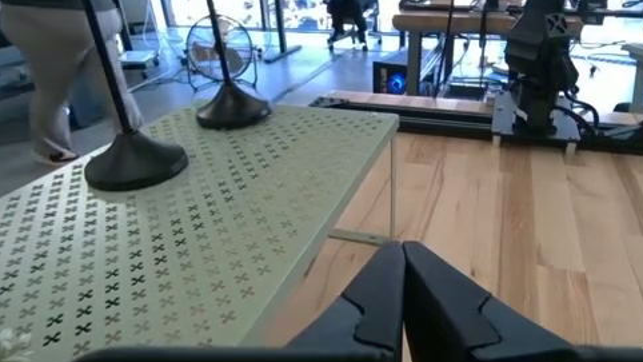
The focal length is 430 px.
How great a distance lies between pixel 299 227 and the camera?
0.25 m

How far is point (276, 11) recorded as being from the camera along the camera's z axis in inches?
155.67

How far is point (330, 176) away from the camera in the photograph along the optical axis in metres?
0.30

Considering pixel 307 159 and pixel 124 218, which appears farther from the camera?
pixel 307 159

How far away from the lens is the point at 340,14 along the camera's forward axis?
4078 mm

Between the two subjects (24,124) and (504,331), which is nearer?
(504,331)

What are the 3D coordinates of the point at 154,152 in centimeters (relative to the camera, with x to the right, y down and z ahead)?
(-11.7, -2.0, 31.6)

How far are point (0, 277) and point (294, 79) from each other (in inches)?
142.49

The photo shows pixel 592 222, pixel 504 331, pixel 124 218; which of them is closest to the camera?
pixel 504 331

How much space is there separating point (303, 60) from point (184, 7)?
1.36 m

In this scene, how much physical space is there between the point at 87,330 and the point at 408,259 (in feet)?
0.53

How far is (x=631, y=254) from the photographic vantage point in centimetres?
40.4

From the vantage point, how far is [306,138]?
362 mm

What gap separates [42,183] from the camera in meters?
0.32

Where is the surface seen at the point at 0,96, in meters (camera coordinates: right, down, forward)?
(-2.451, -0.644, 3.564)

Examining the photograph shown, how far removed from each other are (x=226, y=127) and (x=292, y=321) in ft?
0.58

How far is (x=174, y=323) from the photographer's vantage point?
191mm

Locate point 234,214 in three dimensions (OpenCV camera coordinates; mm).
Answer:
(-52, 20, 267)

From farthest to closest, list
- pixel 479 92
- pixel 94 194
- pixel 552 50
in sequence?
1. pixel 479 92
2. pixel 552 50
3. pixel 94 194

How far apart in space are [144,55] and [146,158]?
4.14m

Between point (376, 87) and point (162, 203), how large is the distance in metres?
2.38

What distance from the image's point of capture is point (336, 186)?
288 mm

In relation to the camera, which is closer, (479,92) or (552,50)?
(552,50)
